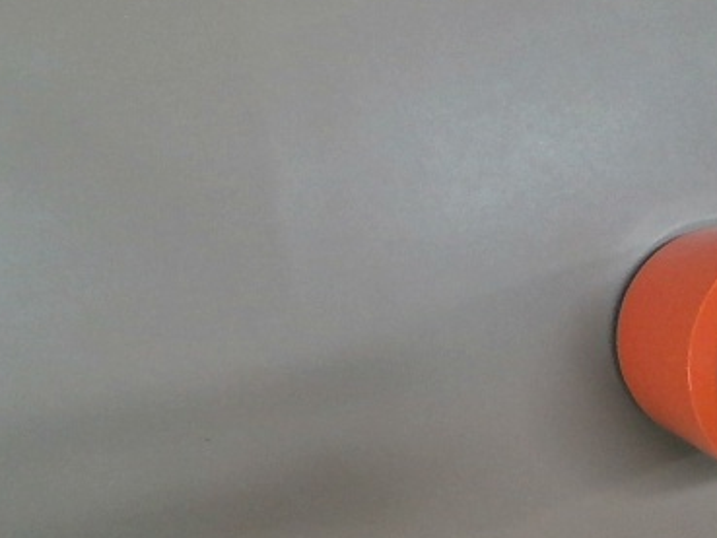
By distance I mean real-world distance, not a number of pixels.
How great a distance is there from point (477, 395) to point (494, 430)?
3.4 cm

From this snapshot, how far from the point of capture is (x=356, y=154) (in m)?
0.63

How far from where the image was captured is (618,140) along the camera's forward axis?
2.006 ft

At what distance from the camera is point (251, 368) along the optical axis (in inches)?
25.15

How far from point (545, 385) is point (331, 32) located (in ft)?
1.12

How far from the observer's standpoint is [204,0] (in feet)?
2.07

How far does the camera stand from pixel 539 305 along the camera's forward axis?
0.62 m

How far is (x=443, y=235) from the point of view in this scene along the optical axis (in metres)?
0.62

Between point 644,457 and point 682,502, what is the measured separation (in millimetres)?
54

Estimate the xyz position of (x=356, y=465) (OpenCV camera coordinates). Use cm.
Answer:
(-0.1, 16.7, 63.6)

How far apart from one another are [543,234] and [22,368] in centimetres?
44.7

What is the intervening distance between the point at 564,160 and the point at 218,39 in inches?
11.70

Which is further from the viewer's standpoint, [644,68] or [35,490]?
[35,490]

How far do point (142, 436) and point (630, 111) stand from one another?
48.9 centimetres

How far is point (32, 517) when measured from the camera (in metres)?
0.65

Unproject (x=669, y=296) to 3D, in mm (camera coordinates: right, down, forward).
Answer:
(220, 19, 513)

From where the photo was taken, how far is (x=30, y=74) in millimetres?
642

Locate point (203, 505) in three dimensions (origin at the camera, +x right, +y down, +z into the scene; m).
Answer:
(-0.131, 0.202, 0.645)

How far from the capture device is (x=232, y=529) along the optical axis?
0.64 metres
